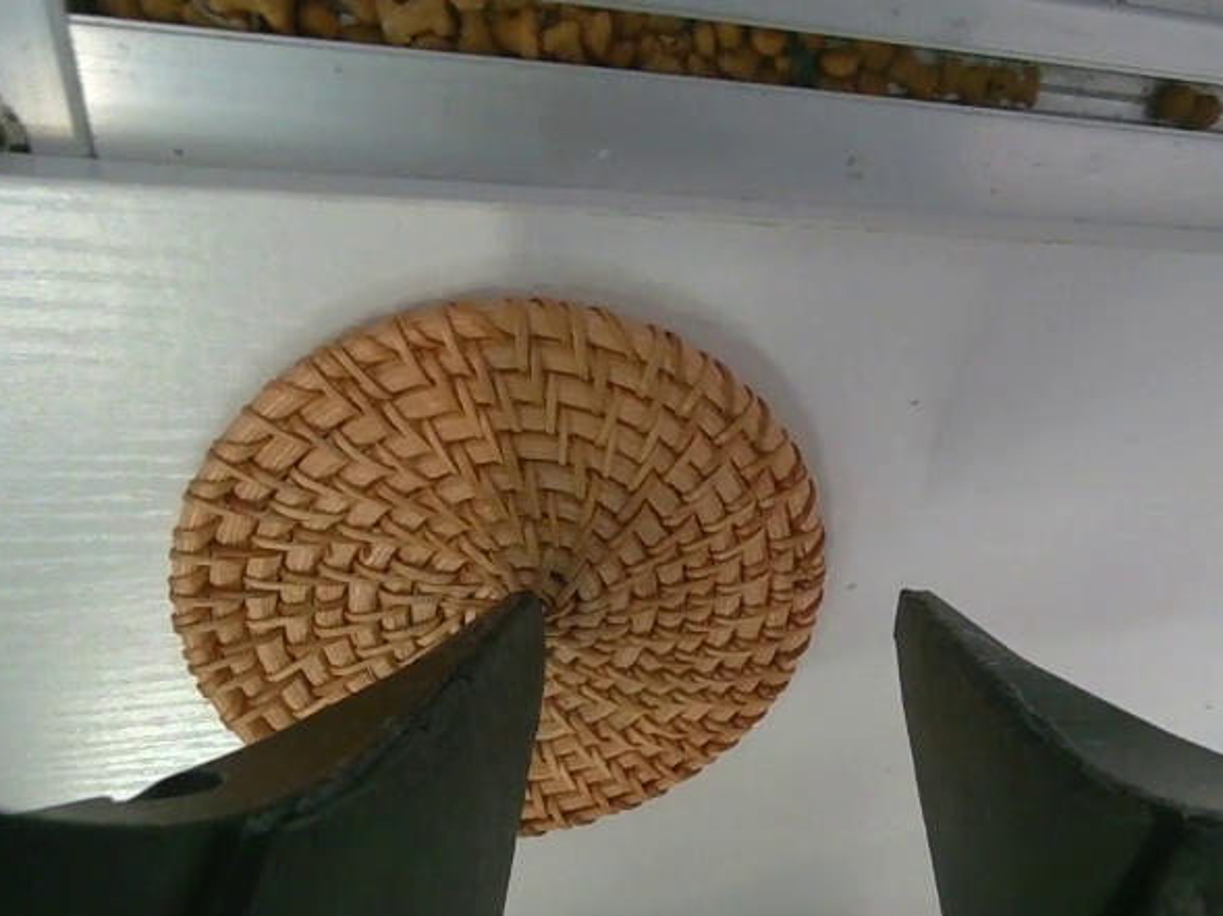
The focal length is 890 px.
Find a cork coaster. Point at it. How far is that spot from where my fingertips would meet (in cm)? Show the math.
Where the fingertips would meet: pixel (719, 608), depth ≈ 14.9 cm
Cork coaster: pixel (501, 447), depth ≈ 13.7 cm
Ahead = object depth - fingertip depth = 13.7 - 14.9 = -1.2 cm
Right of the fingertips ≈ -3.3 cm
Down from the fingertips ≈ -2.6 cm
Straight-line distance = sqrt(ahead^2 + right^2 + down^2) = sqrt((-1.2)^2 + (-3.3)^2 + (-2.6)^2) = 4.4 cm
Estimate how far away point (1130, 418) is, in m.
0.170
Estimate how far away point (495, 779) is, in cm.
11.4
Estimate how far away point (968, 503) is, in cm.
17.1
